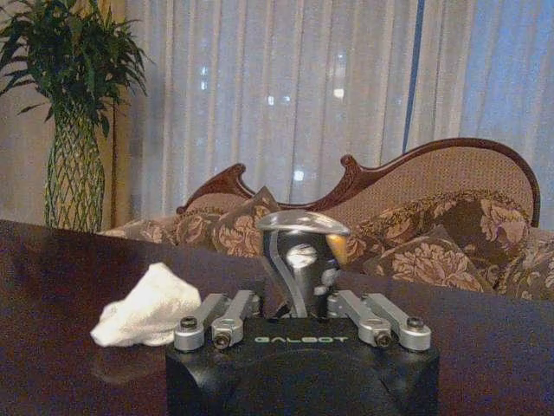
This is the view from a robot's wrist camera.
1. How far is point (144, 166) located from the white paper wad at (145, 306) (m)? Leave out the unit.
2.58
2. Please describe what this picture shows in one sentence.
A black gripper with metallic fingers is positioned at a dark, glossy table bearing a crumpled white item and a shiny black and silver object, with a carved sofa, floral cushions, pale curtains and a tall leafy plant in the background.
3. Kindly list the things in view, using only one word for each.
Gripper, table, sofa, cushions, curtains, plant
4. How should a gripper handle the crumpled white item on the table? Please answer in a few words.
Pinch it gently from above.
5. If I'm looking through this camera, how far away is the white paper wad at (145, 306) (m)? Leave out the unit.
0.24
6. Can you tell how far point (212, 195) is from the camera (m)? Leave out the unit.
1.81
